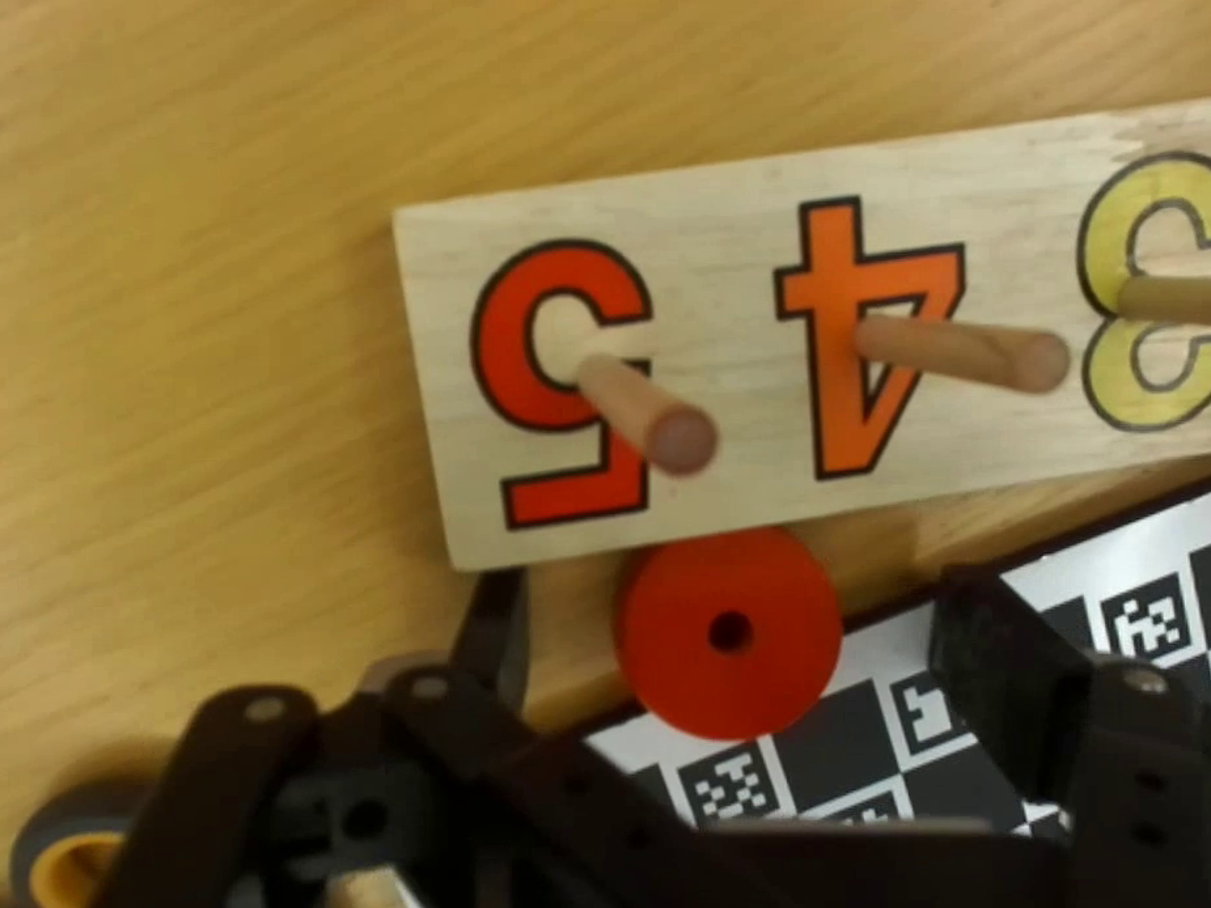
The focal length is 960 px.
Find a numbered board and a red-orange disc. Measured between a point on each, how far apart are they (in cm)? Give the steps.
Numbered board: at (718, 300), depth: about 13.6 cm
Red-orange disc: at (728, 678), depth: about 15.3 cm
Gap in the image plane: about 5.7 cm
Depth gap = 15.3 - 13.6 = 1.7 cm
Total distance = sqrt(gap in the image plane^2 + depth gap^2) = sqrt(5.7^2 + 1.7^2) = 5.9 cm
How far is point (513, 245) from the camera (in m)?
0.132
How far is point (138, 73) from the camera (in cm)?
13.0
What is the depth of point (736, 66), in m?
0.141
